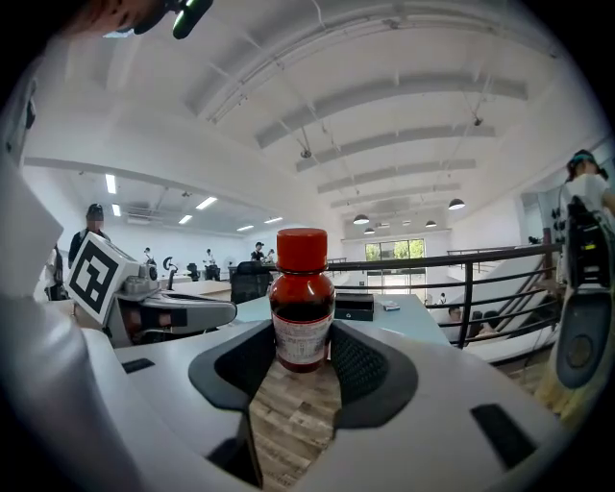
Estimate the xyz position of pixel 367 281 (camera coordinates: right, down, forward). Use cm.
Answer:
(359.6, 181.3, 783.5)

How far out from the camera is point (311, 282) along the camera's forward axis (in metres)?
0.079

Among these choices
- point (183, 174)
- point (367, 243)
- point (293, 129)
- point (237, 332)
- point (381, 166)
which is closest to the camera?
point (237, 332)

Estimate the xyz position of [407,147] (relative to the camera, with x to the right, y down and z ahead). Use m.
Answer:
(2.735, -2.702, 2.906)

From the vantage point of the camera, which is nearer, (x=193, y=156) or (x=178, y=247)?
(x=193, y=156)

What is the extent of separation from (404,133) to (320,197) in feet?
11.933

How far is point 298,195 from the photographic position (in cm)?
427.6

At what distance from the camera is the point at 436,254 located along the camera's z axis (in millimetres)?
5007

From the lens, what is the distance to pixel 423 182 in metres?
4.239

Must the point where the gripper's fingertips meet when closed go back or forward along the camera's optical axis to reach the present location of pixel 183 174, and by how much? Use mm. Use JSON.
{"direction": "forward", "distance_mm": 1524}

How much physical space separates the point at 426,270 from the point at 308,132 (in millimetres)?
7128

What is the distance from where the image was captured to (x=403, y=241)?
609.5 centimetres

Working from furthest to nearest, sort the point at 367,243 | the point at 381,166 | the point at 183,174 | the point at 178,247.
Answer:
the point at 367,243, the point at 178,247, the point at 381,166, the point at 183,174

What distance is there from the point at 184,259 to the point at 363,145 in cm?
768.9

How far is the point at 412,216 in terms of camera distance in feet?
19.137

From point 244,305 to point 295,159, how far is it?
3882 millimetres

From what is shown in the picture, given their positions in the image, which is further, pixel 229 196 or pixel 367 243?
pixel 367 243

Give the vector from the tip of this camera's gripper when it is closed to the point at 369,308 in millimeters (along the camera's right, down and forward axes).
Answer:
(351, 264, 598)

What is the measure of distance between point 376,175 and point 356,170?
2.293 feet

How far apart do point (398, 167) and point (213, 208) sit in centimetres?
689.8

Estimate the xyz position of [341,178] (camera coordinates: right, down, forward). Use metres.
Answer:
(1.280, -2.462, 4.656)

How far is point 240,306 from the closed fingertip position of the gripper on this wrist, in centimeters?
104.1

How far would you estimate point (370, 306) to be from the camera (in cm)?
71.4

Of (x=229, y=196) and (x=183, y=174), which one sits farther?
(x=229, y=196)

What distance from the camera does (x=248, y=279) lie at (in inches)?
66.59

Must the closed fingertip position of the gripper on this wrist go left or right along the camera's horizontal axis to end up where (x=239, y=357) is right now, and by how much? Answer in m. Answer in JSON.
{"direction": "left", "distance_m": 0.025}

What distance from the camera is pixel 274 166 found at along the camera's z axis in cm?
328.4
